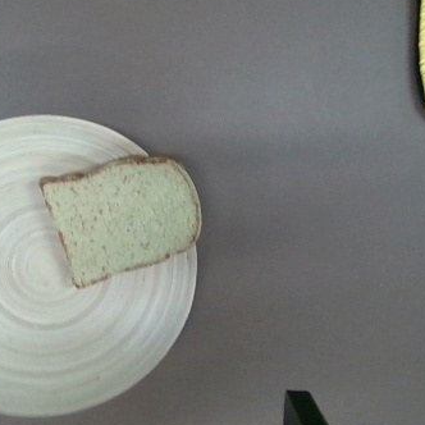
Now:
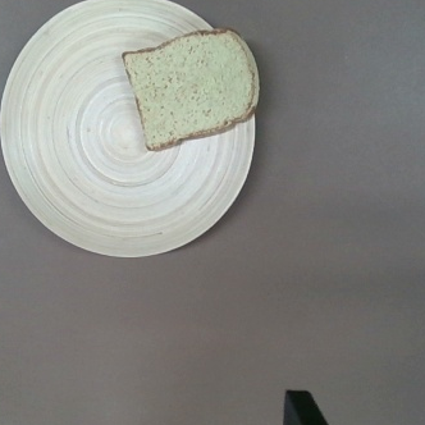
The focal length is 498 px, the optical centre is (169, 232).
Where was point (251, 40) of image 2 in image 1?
[178, 154]
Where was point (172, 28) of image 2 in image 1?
[97, 151]
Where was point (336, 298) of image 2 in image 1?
[275, 405]
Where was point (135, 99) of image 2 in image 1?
[56, 231]
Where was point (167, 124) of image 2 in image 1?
[98, 259]
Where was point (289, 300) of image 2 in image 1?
[232, 415]
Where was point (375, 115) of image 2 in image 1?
[301, 224]
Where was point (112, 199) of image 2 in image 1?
[34, 345]
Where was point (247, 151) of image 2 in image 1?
[189, 280]
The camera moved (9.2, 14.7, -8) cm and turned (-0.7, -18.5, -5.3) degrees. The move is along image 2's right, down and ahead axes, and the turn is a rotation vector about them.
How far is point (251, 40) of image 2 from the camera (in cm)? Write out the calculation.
Same point in image 1: (178, 154)
Lens distortion: small
Without the rotation = (178, 154) rotated by (0.7, 18.5, 5.3) degrees = (354, 152)
Shift in y = 152 − 40 = 112 px
Pixels from centre = 152 − 232 = -80 px
Depth = (focal length × move down − pixels from centre × move ahead) / shift = (498 × 14.7 − (-80) × (-8)) / 112 = (7320.6 − 640) / 112 = 6680.6 / 112 = 59.6 cm
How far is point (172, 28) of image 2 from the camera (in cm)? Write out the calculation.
Same point in image 1: (97, 151)
Lens distortion: small
Without the rotation = (97, 151) rotated by (0.7, 18.5, 5.3) degrees = (267, 145)
Shift in y = 145 − 28 = 117 px
Pixels from centre = 145 − 232 = -87 px
Depth = (focal length × move down − pixels from centre × move ahead) / shift = (498 × 14.7 − (-87) × (-8)) / 117 = (7320.6 − 696) / 117 = 6624.6 / 117 = 56.6 cm
